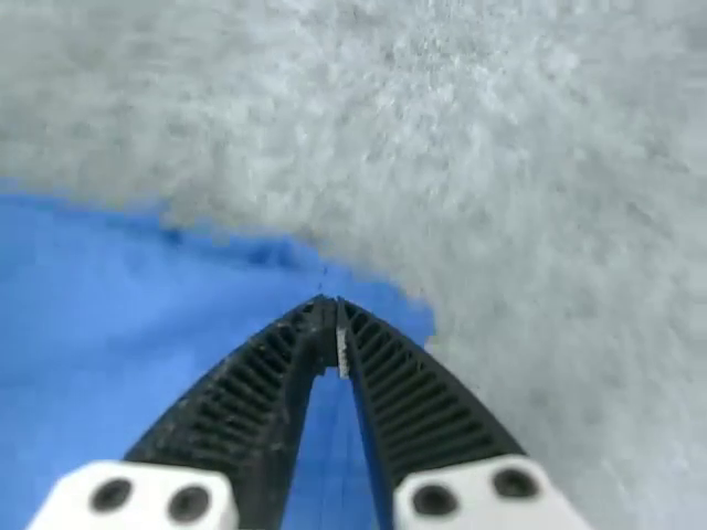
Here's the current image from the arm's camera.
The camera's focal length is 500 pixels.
Query: Between the point at (106,491) and the blue shirt at (133,321), which is at greater depth?
Result: blue shirt at (133,321)
Query: Between the point at (368,358) and the point at (474,145), which is at greater depth?
Result: point at (474,145)
Query: What's the camera's distance to the point at (550,105)? (Unit: meters)
Result: 0.155
Query: Estimate depth: the point at (622,33). (Unit: meters)
Result: 0.153
Query: Tell me the distance between the camera and the point at (305,275). (Unit: meters)
Result: 0.152
Query: How far away from the viewer does the point at (431,92) sit? (Unit: meters)
Result: 0.149
